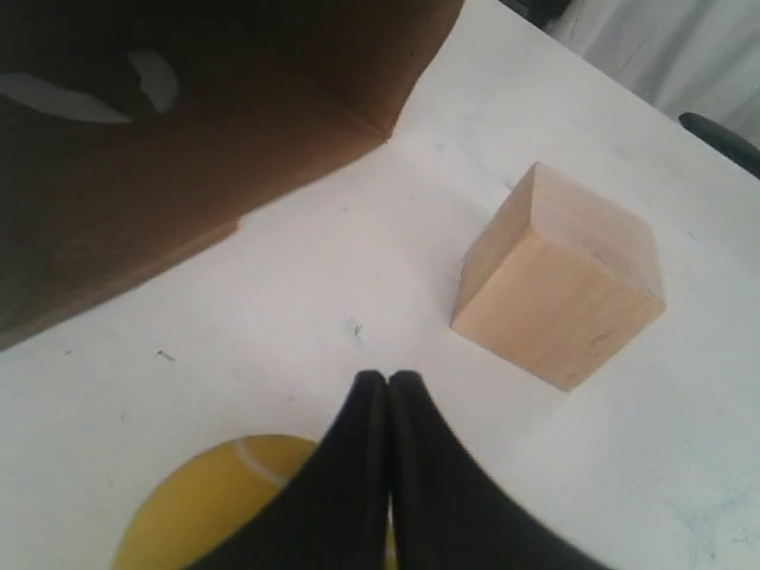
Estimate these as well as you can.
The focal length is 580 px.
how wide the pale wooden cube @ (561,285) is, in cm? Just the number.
7.8
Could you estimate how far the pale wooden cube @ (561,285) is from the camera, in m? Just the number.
0.217
